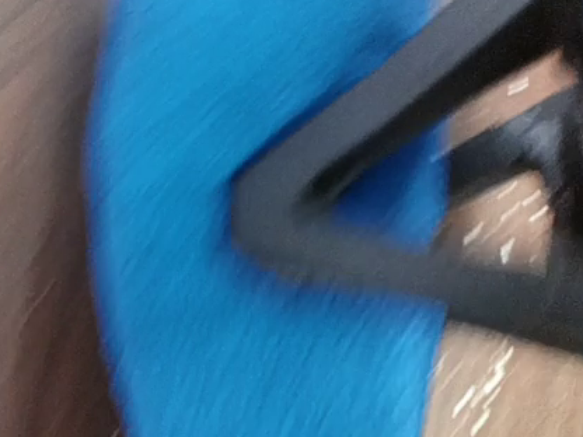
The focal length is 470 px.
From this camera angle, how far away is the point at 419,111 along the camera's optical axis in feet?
0.22

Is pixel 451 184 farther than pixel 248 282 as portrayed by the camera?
Yes

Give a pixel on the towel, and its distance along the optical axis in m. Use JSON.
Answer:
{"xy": [268, 311], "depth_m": 0.071}

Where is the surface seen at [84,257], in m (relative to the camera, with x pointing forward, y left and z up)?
(0.094, 0.044, -0.008)

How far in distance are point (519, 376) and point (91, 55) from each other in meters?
0.17

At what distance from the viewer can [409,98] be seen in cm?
6.5

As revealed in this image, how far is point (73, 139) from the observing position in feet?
0.32

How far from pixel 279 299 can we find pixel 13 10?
0.09m

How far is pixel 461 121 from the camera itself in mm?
156

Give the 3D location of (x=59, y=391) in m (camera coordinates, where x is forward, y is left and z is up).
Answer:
(0.087, 0.049, -0.037)

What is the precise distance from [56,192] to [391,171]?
6.9 centimetres

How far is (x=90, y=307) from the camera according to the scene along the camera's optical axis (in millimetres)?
93

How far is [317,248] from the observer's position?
0.07m

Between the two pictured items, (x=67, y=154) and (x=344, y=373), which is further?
(x=67, y=154)

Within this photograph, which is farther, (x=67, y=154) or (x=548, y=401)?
(x=548, y=401)

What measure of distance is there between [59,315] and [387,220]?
0.07 m

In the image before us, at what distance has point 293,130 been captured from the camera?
8.0 centimetres

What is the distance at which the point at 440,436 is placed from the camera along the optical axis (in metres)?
0.13
